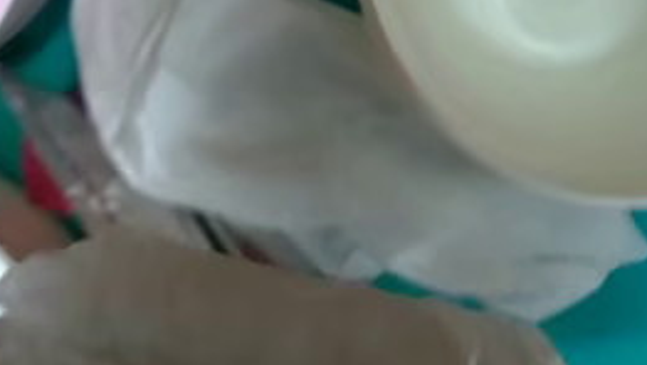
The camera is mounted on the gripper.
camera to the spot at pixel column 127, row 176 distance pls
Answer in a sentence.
The camera is separated from the spot at pixel column 127, row 176 by 163 mm.

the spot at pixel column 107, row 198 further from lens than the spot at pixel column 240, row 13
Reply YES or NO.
YES

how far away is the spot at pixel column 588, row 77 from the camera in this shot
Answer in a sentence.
From where the picture was taken, the spot at pixel column 588, row 77 is about 176 mm away.

